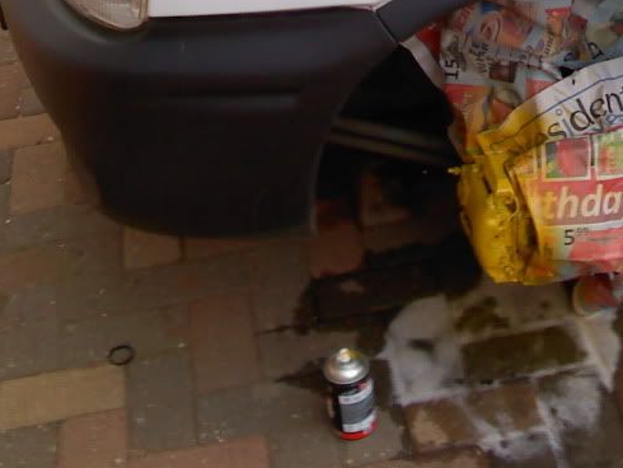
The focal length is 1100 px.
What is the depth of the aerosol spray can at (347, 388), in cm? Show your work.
Endpoints: (344, 347), (357, 440)
Actual size ≈ 18.5 cm
Size in the image = √((357 − 344)² + (440 − 347)²) = 94 px
Depth = focal length × actual size ÷ size in the image = 1100 × 18.5 ÷ 94 = 216.5 cm
